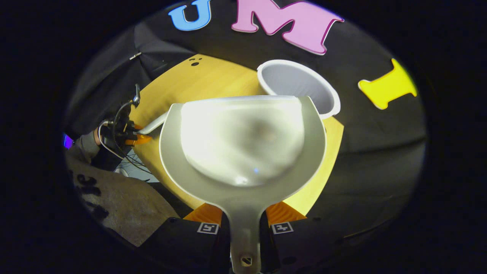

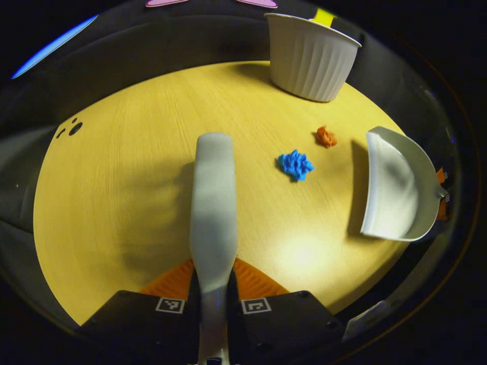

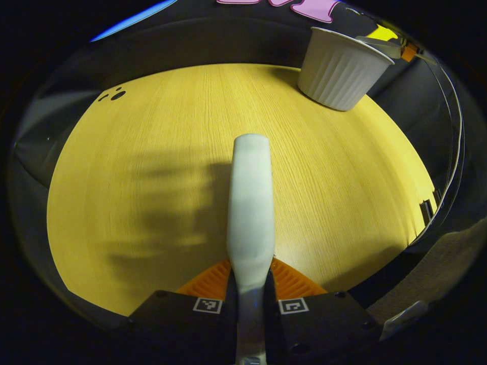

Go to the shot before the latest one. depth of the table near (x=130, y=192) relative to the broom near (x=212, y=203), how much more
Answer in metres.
I'd say 0.067 m.

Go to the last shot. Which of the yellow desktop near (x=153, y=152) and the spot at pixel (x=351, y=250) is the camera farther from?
The yellow desktop near (x=153, y=152) sits farther back.

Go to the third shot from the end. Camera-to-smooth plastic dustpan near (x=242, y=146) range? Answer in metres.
Approximately 0.158 m.

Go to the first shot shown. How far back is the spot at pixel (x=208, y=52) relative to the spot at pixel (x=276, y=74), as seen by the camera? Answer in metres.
It's 0.261 m deeper.

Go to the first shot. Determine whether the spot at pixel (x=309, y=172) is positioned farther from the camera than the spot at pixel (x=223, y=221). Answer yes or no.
Yes.

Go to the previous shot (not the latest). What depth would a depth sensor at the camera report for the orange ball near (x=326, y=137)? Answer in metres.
Depth: 0.225 m.

